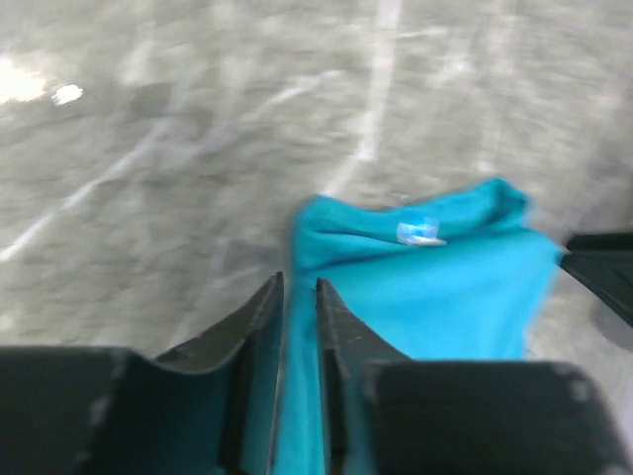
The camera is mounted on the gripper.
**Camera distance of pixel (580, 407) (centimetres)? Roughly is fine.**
Approx. 3 cm

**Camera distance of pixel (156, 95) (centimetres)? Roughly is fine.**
Approx. 16 cm

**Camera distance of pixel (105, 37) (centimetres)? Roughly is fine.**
Approx. 14 cm

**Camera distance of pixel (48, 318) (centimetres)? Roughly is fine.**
Approx. 16 cm

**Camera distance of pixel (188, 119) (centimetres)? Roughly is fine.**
Approx. 17 cm

